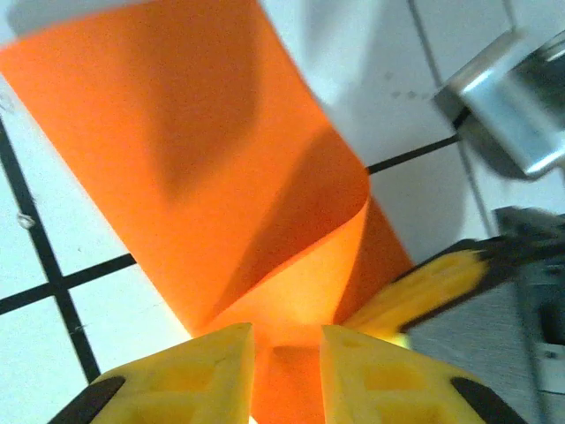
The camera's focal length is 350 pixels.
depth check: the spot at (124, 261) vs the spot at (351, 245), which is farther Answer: spot at (351, 245)
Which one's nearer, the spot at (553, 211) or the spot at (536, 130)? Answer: spot at (536, 130)
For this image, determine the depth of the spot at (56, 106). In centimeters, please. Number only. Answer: 10.7
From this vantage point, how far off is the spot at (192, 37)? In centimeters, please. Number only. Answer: 13.0
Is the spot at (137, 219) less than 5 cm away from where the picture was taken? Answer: no
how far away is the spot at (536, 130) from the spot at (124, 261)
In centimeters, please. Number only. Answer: 12.9
